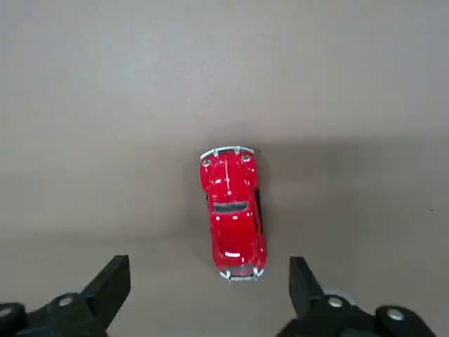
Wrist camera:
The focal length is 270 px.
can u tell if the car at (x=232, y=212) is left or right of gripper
Right
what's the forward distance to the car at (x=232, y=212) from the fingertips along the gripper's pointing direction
Roughly 0.046 meters
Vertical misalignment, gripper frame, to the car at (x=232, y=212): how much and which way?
Up: 0.016 meters
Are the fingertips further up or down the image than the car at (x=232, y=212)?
Down
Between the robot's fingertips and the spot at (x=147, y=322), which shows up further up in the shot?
The robot's fingertips
